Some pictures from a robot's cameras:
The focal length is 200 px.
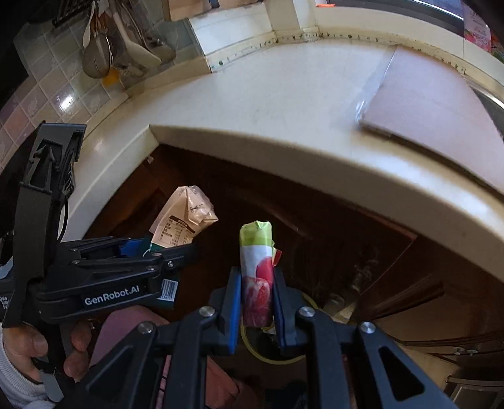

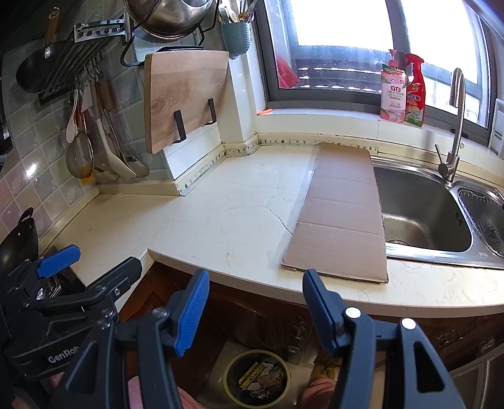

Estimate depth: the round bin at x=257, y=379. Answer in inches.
23.9 inches

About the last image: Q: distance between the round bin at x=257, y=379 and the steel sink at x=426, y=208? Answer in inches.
36.2 inches

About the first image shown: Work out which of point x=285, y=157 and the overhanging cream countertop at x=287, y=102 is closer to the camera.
point x=285, y=157

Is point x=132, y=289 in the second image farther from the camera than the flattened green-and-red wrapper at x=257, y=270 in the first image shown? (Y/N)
Y

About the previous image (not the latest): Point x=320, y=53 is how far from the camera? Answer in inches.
11.3 inches

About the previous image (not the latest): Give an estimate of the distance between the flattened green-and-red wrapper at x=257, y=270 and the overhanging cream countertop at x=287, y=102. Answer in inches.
6.1 inches

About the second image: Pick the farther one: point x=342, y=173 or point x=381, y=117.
point x=381, y=117

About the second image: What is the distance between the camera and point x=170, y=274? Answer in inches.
17.5 inches

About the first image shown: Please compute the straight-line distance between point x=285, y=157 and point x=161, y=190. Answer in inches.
10.5 inches

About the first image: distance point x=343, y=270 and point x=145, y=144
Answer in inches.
13.3 inches

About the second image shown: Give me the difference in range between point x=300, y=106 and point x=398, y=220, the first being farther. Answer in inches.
5.6 inches

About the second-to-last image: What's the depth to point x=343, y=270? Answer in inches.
9.5 inches

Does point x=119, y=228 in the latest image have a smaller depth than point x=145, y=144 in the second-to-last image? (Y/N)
N

